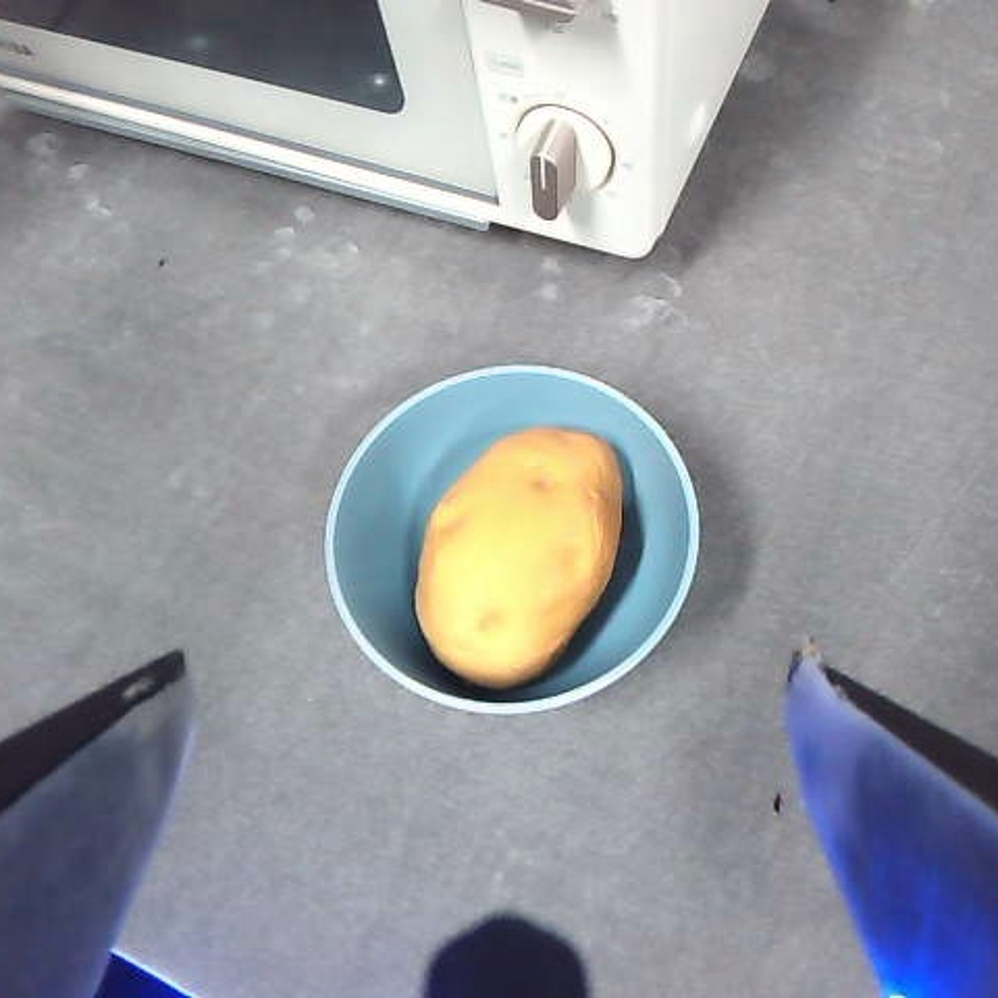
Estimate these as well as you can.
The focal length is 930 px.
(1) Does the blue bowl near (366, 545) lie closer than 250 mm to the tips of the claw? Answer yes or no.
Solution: Yes
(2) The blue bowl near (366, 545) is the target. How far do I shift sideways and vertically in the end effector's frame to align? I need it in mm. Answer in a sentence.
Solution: Aligning the claw with the blue bowl near (366, 545) in the gripper frame takes 43 mm left and 62 mm down.
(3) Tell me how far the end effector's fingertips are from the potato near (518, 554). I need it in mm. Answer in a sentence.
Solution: Measured at the fingertips, my distance to the potato near (518, 554) is 162 mm.
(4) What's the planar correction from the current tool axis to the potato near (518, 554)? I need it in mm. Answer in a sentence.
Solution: The sideways and vertical offset from the gripper's axis to the potato near (518, 554) is 9 mm right and 51 mm down.
